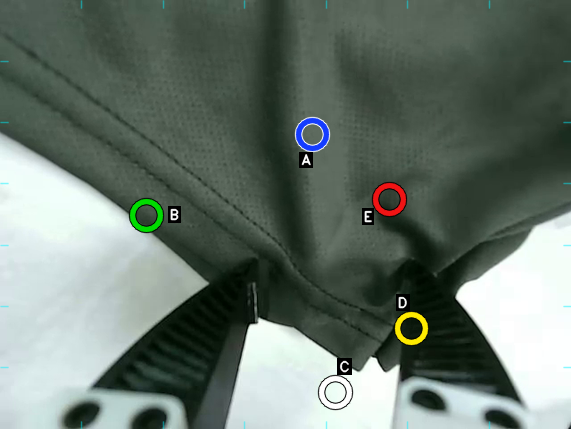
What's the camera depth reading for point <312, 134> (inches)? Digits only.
4.3

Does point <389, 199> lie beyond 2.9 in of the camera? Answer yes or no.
yes

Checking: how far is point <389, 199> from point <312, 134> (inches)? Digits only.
1.3

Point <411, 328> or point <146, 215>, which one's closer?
point <411, 328>

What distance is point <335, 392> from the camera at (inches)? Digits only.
6.5

